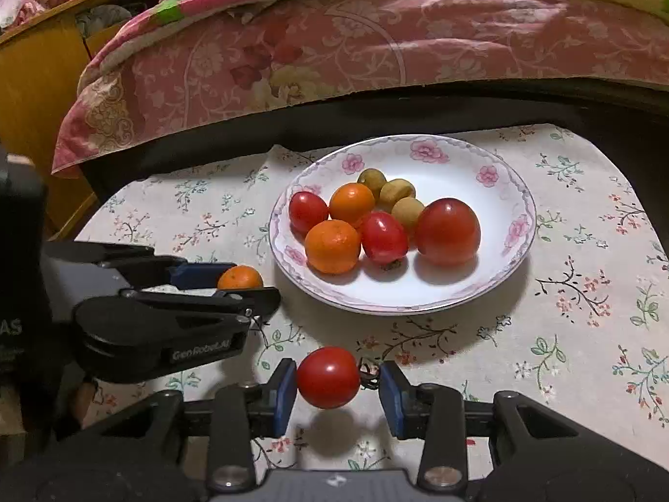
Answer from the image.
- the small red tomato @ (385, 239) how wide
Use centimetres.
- Just about 2.8 centimetres.
